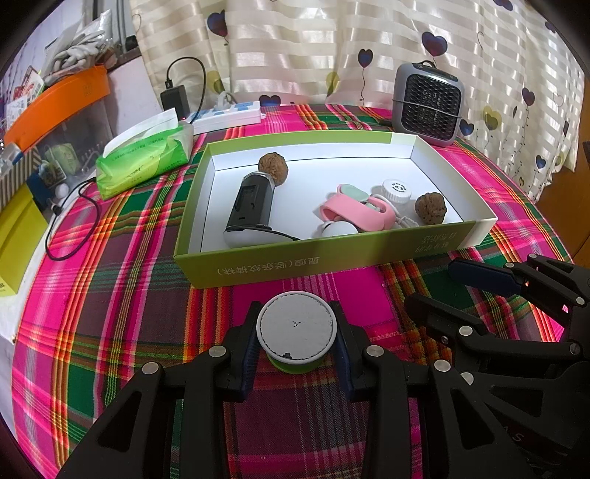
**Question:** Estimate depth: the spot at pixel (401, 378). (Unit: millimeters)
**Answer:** 61 millimeters.

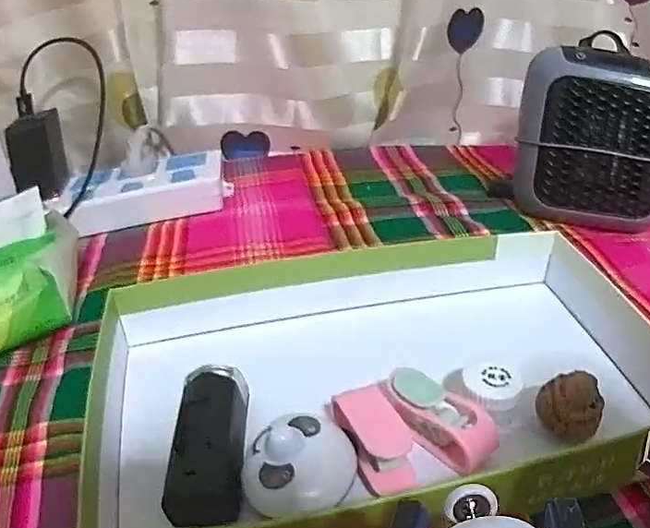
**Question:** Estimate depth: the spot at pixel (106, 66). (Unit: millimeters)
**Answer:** 455 millimeters.

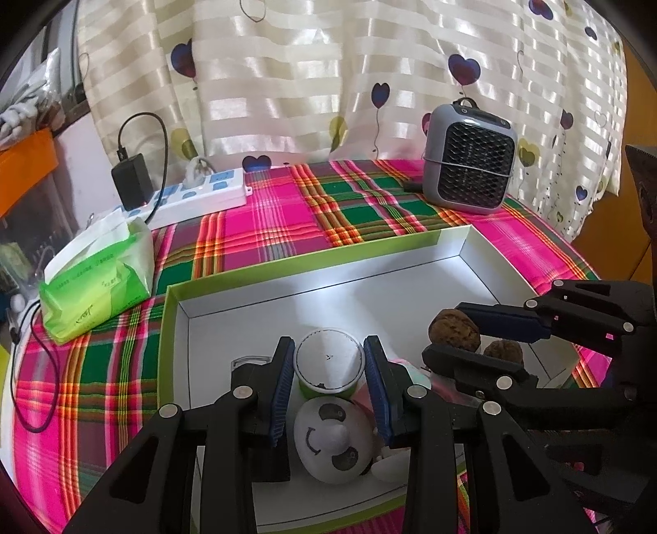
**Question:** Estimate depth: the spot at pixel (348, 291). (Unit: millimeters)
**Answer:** 186 millimeters.

